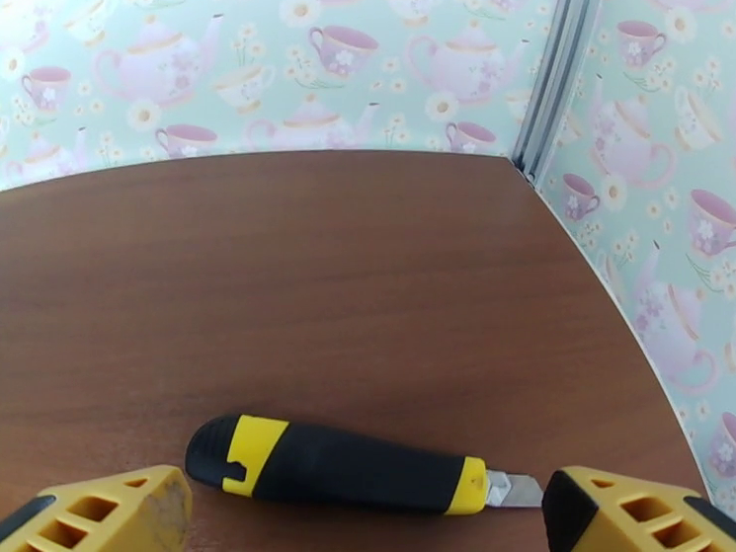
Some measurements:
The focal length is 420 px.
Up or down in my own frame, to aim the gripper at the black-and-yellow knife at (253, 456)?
It's down in the gripper's frame.

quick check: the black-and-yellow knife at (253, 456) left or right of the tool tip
Confirmed: left.

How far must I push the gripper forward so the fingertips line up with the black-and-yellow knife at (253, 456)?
5.6 cm more.

